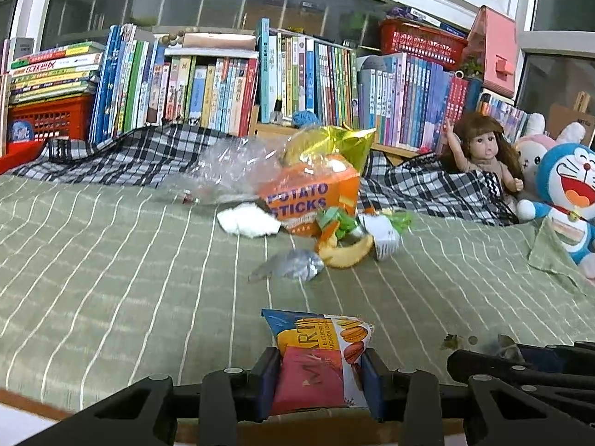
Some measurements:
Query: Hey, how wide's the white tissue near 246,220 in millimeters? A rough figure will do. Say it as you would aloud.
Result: Thirty-eight millimetres.
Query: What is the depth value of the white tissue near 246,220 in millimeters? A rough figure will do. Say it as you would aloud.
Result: Three hundred fifty-five millimetres.
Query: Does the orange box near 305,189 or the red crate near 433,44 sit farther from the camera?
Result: The red crate.
